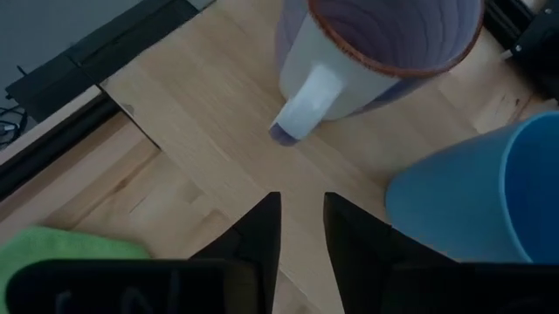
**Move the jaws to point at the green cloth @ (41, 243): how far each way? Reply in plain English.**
The alignment correction needed for the green cloth @ (41, 243) in the gripper's own frame is 24.1 cm left and 11.2 cm down.

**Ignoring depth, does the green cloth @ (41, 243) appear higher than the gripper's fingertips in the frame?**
No.

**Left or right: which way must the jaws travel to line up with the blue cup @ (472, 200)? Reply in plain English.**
To reach the blue cup @ (472, 200), the hand has to go right.

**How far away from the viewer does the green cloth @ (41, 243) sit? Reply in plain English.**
The camera is separated from the green cloth @ (41, 243) by 26.7 cm.

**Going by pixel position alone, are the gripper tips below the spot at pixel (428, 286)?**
No.

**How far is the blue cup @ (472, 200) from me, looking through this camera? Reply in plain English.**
Looking through the camera, the blue cup @ (472, 200) is about 12.1 cm away.

